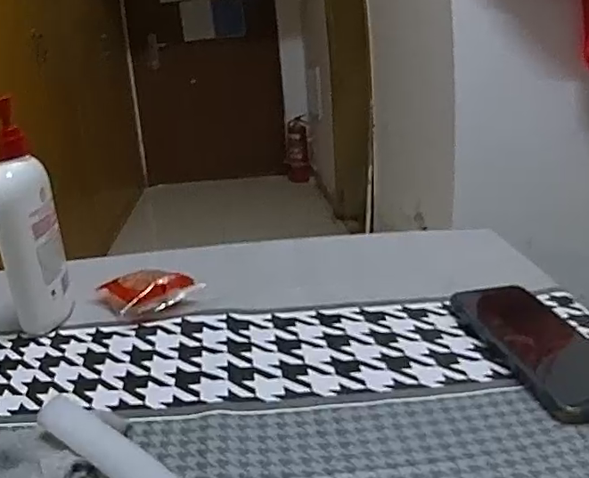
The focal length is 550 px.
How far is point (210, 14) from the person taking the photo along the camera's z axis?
11.832 feet

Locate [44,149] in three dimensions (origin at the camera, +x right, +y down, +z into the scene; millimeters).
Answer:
(-931, -373, 1915)

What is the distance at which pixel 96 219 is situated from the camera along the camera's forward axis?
8.403ft

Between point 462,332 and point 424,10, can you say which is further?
point 424,10

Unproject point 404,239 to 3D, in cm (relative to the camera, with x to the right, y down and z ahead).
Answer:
(12.0, -0.2, 59.0)

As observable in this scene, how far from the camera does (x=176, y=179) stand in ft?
13.037

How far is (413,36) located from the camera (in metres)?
1.536

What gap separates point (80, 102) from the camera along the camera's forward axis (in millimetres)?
2441

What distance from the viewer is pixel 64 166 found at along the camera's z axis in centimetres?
213.8

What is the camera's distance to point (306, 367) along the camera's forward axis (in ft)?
1.196

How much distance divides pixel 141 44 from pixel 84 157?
1553mm

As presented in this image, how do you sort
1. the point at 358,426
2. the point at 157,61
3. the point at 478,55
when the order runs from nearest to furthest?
the point at 358,426, the point at 478,55, the point at 157,61

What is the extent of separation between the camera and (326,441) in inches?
11.52

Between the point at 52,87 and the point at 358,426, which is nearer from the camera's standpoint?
the point at 358,426

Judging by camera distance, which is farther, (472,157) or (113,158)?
(113,158)

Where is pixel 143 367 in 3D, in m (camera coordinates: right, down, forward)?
(-0.106, 0.090, 0.369)

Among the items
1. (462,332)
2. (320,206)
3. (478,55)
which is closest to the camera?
(462,332)

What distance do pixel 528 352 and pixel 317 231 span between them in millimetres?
2539

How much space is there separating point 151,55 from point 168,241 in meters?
1.596

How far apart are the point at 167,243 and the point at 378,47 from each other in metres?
1.510

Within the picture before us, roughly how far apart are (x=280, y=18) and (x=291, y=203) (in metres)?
1.388

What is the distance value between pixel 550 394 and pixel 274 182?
142.52 inches

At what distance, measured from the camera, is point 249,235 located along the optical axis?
2.847 meters
